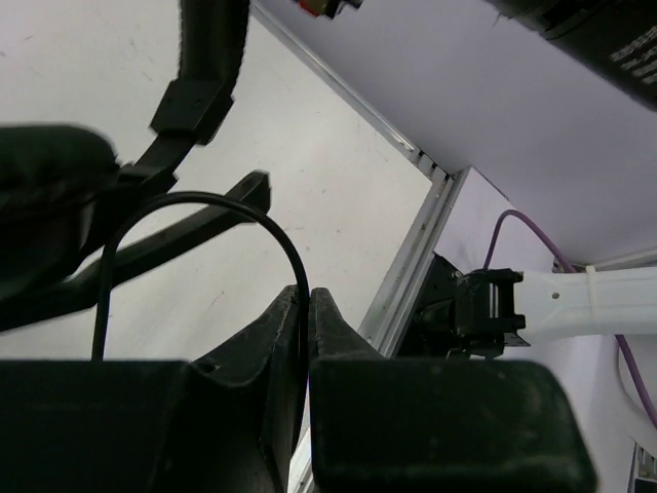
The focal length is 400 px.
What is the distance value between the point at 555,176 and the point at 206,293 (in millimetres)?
534

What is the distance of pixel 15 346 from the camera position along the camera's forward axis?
0.327 m

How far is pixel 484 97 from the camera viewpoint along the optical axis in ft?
1.839

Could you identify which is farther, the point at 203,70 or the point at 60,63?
the point at 60,63

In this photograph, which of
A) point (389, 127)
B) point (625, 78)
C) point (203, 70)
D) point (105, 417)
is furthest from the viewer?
point (389, 127)

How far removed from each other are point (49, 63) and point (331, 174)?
0.328 metres

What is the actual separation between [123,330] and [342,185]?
1.022 feet

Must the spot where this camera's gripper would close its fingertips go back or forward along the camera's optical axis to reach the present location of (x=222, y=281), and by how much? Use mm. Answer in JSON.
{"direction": "forward", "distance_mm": 273}

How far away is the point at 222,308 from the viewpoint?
414 millimetres

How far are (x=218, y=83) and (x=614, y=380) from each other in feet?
2.651

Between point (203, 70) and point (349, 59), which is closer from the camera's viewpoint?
point (203, 70)

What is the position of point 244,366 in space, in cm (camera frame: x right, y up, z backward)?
(-1.4, -2.2, -7.5)

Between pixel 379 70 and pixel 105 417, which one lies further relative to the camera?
pixel 379 70

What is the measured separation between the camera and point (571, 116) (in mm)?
528

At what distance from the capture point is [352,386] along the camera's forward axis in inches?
1.26

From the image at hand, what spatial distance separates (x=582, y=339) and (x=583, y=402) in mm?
103

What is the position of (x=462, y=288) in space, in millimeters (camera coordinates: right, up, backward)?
(154, -41, -437)

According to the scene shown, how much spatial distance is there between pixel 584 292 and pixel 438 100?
35.6 centimetres

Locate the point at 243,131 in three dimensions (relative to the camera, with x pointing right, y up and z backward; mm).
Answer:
(-93, 143, -488)

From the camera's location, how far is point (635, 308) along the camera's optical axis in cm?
33.3

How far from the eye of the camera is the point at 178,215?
421 millimetres

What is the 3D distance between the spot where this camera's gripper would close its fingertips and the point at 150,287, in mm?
288

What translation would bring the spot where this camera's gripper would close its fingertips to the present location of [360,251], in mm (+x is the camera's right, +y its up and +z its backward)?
(57, 16, -367)

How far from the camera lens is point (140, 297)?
1.251ft

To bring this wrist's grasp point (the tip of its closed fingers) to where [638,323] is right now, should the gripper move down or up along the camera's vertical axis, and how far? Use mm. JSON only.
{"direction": "down", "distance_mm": 44}

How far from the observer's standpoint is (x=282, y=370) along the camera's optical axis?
0.285ft

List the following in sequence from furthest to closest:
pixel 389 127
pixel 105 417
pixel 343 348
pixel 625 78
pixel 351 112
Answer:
pixel 389 127, pixel 351 112, pixel 625 78, pixel 343 348, pixel 105 417
